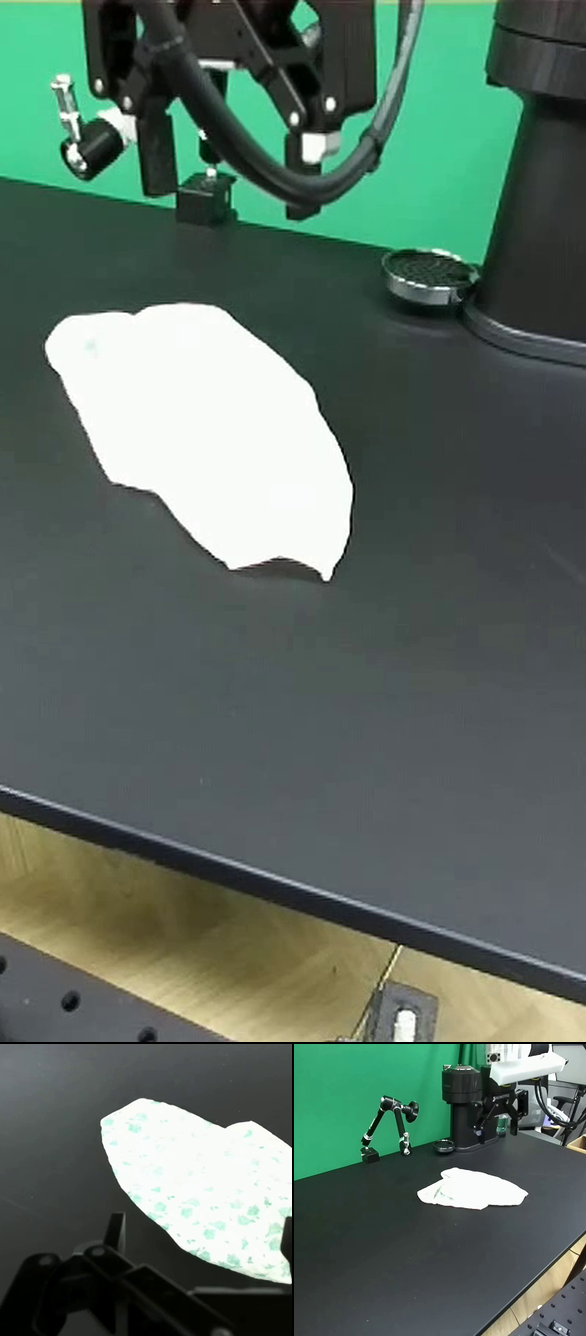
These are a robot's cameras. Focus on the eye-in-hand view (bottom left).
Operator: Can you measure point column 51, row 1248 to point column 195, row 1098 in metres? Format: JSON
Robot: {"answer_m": 0.262}
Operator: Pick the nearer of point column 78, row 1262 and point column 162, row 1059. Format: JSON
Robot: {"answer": "point column 78, row 1262"}
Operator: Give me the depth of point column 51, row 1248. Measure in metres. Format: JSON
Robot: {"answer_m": 0.397}
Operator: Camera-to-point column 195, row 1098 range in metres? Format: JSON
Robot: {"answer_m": 0.317}
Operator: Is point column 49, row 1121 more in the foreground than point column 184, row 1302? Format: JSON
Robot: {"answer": false}
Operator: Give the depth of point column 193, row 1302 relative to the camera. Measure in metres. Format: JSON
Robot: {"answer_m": 0.080}
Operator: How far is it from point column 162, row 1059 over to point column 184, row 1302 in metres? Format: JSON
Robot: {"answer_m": 0.284}
